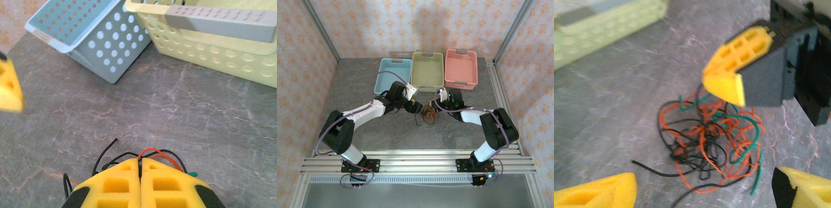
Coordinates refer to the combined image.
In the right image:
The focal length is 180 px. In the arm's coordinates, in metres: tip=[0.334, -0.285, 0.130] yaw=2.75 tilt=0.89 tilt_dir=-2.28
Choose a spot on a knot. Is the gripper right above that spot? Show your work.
Knot: at (710, 140)
Going straight down, the gripper lands at: (665, 179)
Offset right in the image ~ 0.052 m
Offset up in the image ~ 0.043 m
Image right, in the arm's axes = (cos(yaw), sin(yaw)) = (cos(2.75), sin(2.75)) = (-0.924, 0.382)
Image up, in the arm's axes = (-sin(yaw), cos(yaw)) = (-0.382, -0.924)
Move = offset right * image right + offset up * image up = 0.052 * (-0.924, 0.382) + 0.043 * (-0.382, -0.924) = (-0.064, -0.020) m
New position = tip + move = (0.334, -0.285) + (-0.064, -0.020) = (0.270, -0.305) m
Length of the move = sqrt((-0.064)**2 + (-0.020)**2) = 0.067 m
Lined up (within 0.02 m)? 0.067 >= 0.02, so no
